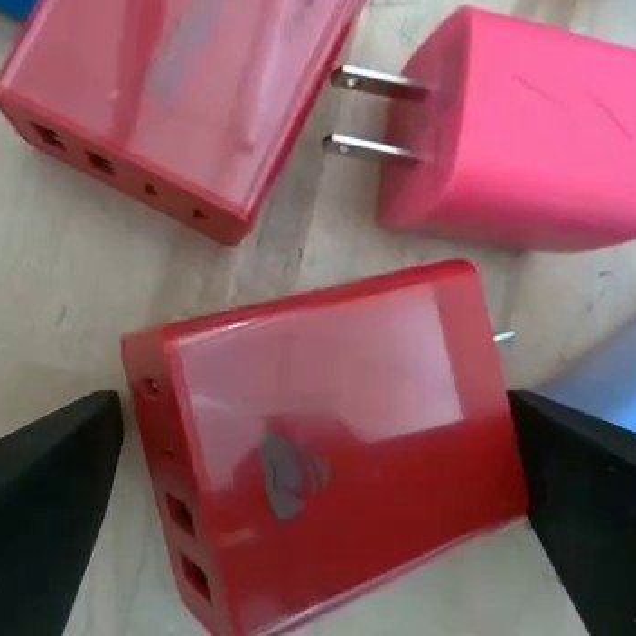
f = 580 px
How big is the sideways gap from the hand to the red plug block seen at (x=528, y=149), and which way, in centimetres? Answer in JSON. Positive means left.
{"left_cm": -3.1}

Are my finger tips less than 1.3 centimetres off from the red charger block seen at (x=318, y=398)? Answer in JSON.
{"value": false}

